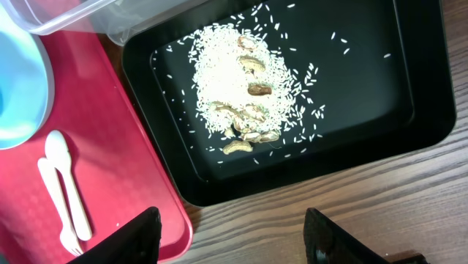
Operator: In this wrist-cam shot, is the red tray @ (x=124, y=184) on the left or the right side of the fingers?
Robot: Left.
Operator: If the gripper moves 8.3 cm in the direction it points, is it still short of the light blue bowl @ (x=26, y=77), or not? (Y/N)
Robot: Y.
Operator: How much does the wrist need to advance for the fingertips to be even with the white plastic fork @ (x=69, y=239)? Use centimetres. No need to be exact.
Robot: 17 cm.
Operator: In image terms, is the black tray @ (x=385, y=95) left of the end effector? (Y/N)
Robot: N.
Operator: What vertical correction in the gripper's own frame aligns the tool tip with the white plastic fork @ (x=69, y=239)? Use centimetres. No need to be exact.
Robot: 21 cm down.
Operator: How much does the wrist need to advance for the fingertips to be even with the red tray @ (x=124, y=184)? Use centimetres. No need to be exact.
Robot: 18 cm.
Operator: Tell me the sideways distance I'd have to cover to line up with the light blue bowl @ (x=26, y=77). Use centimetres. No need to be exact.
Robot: 24 cm left.
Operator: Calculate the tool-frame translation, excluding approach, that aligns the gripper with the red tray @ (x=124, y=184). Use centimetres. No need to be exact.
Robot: 14 cm left and 12 cm down.
